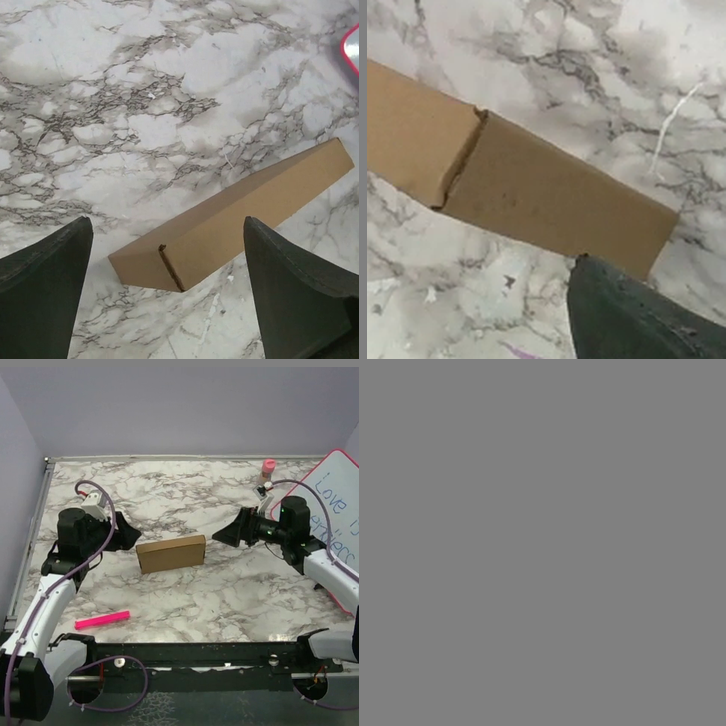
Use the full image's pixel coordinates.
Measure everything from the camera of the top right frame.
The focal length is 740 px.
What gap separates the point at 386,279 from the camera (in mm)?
385

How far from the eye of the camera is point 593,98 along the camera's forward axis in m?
0.344

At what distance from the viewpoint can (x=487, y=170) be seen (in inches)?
8.27

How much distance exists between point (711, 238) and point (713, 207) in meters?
0.012

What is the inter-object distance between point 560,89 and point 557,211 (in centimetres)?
12.2

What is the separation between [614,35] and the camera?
1.135 feet

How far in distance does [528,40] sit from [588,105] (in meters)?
0.052

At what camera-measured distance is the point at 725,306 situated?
0.293m

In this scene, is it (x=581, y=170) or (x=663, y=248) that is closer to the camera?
(x=581, y=170)

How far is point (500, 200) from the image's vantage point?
22.0 centimetres

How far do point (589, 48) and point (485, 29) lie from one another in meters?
0.065

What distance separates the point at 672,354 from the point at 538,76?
274 millimetres

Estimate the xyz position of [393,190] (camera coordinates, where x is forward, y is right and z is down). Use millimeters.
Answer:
(397, -83, 6)

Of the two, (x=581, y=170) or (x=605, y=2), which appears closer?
(x=581, y=170)

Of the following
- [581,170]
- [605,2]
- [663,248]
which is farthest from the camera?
[605,2]

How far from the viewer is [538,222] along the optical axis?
239 mm

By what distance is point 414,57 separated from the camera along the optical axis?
412 millimetres

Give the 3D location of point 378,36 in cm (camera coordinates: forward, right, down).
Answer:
(43.3, -10.0, -8.5)

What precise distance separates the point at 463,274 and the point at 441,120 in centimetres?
16.5

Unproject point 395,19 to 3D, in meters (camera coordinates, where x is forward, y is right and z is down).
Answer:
(0.427, -0.089, -0.094)

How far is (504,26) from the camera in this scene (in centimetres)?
38.2

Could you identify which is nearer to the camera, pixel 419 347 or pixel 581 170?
pixel 581 170

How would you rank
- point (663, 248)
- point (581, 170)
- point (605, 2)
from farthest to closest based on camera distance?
1. point (605, 2)
2. point (663, 248)
3. point (581, 170)
